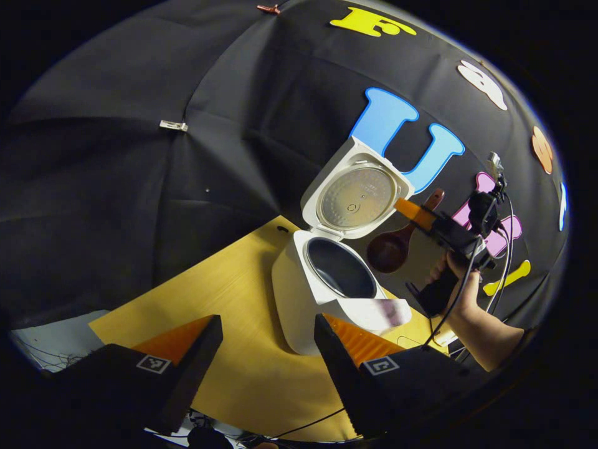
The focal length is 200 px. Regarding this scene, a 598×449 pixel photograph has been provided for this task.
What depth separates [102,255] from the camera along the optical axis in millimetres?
408

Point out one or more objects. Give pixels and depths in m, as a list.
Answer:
- yellow wooden table (246, 312): 0.350 m
- white rice cooker (308, 299): 0.298 m
- dark inner pot (340, 268): 0.525 m

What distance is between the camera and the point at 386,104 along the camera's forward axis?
43.2 cm

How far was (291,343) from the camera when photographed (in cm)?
30.3

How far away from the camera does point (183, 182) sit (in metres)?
0.584

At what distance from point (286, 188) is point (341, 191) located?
31.9 cm

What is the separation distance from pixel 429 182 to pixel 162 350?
67.5cm

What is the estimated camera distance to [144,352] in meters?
0.061

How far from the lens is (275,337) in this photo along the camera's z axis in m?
0.331

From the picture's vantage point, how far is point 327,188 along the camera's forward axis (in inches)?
16.00

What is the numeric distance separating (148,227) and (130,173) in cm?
23.7

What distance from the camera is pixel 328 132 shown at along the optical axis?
1.775 feet

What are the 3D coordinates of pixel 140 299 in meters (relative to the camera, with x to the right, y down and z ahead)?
(-0.252, 0.138, 0.226)

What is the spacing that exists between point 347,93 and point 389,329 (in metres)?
0.654

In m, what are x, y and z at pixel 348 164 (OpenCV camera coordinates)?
(0.101, -0.134, 0.372)

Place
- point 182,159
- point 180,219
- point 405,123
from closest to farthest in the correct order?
point 405,123 < point 182,159 < point 180,219

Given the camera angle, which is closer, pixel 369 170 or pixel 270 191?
pixel 369 170

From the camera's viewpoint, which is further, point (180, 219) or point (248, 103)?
point (180, 219)
